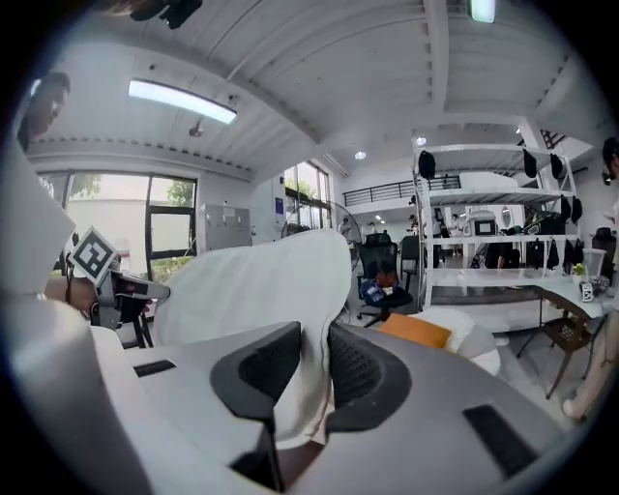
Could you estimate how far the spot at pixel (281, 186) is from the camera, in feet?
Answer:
15.8
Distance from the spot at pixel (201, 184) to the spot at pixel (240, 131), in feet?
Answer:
5.0
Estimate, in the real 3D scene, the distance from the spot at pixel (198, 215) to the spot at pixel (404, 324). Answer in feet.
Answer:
12.7
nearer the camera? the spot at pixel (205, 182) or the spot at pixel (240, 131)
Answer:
spot at pixel (240, 131)
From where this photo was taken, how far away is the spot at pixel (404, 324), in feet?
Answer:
3.5
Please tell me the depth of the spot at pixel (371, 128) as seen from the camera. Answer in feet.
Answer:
6.4
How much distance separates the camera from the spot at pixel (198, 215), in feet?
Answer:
8.8
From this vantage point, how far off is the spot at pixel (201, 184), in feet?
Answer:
9.0
